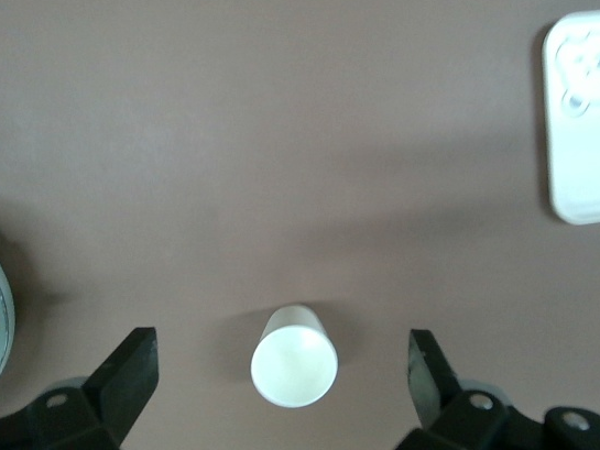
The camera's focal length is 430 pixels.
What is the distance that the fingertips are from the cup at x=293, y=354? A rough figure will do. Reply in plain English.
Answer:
Straight-line range from the fingertips to the cup at x=293, y=354: 0.23 m.
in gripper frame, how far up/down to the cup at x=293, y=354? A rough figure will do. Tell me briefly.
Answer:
You'd move 0.10 m down.
